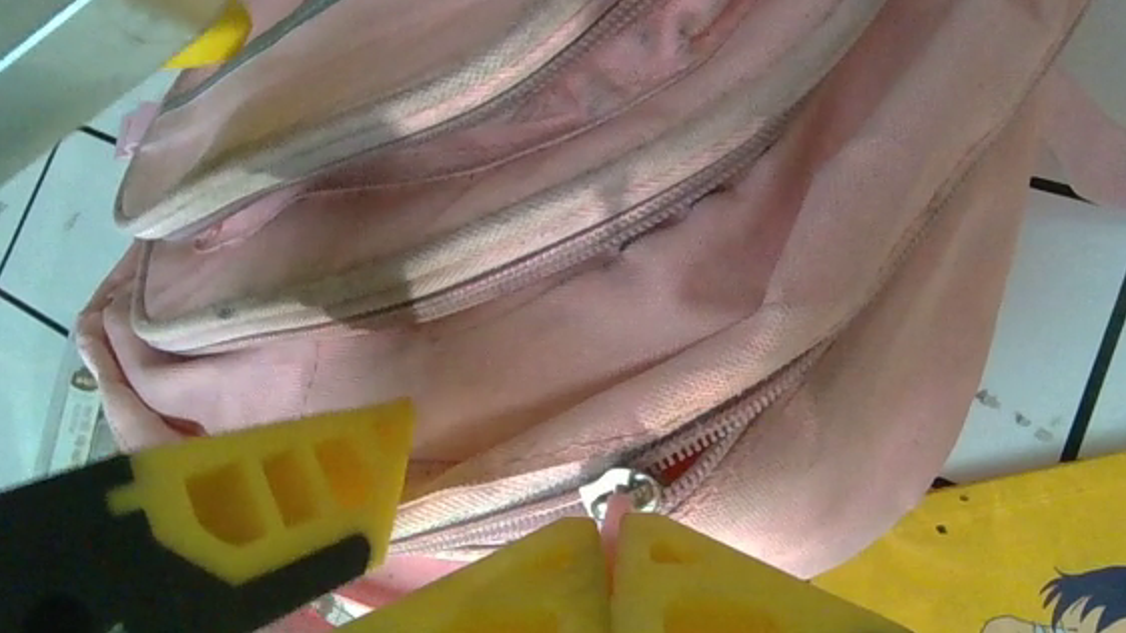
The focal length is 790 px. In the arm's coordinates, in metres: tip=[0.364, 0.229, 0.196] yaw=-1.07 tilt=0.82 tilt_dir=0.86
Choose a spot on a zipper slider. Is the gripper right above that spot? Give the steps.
Zipper slider: at (640, 485)
Going straight down, the gripper lands at: (703, 541)
Offset right in the image ≈ -0.007 m
Offset up in the image ≈ 0.010 m
Image right, in the arm's axes = (cos(yaw), sin(yaw)) = (cos(-1.07), sin(-1.07)) = (0.480, -0.877)
Image up, in the arm's axes = (-sin(yaw), cos(yaw)) = (0.877, 0.480)
Move = offset right · image right + offset up · image up = -0.007 · (0.480, -0.877) + 0.010 · (0.877, 0.480) = (0.005, 0.011) m
Goal = tip + move = (0.364, 0.229) + (0.005, 0.011) = (0.369, 0.240) m
Distance to move = √(0.005² + 0.011²) = 0.012 m
Lined up (within 0.02 m)? 0.012 < 0.02, so yes
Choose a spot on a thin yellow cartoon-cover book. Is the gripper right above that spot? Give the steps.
Thin yellow cartoon-cover book: at (1066, 589)
Going straight down, the gripper lands at: (703, 541)
Offset right in the image ≈ 0.072 m
Offset up in the image ≈ -0.019 m
Image right, in the arm's axes = (cos(yaw), sin(yaw)) = (cos(-1.07), sin(-1.07)) = (0.480, -0.877)
Image up, in the arm's axes = (-sin(yaw), cos(yaw)) = (0.877, 0.480)
Move = offset right · image right + offset up · image up = 0.072 · (0.480, -0.877) + (-0.019) · (0.877, 0.480) = (0.018, -0.072) m
Goal = tip + move = (0.364, 0.229) + (0.018, -0.072) = (0.382, 0.157) m
Distance to move = √(0.018² + (-0.072)²) = 0.074 m
Lined up (within 0.02 m)? 0.074 ≥ 0.02, so no
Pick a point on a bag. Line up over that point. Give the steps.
Bag: at (614, 145)
Going straight down, the gripper lands at: (703, 541)
Offset right in the image ≈ -0.006 m
Offset up in the image ≈ 0.066 m
Image right, in the arm's axes = (cos(yaw), sin(yaw)) = (cos(-1.07), sin(-1.07)) = (0.480, -0.877)
Image up, in the arm's axes = (-sin(yaw), cos(yaw)) = (0.877, 0.480)
Move = offset right · image right + offset up · image up = -0.006 · (0.480, -0.877) + 0.066 · (0.877, 0.480) = (0.055, 0.037) m
Goal = tip + move = (0.364, 0.229) + (0.055, 0.037) = (0.419, 0.266) m
Distance to move = √(0.055² + 0.037²) = 0.066 m
Already lined up (within 0.02 m)? 0.066 ≥ 0.02, so no
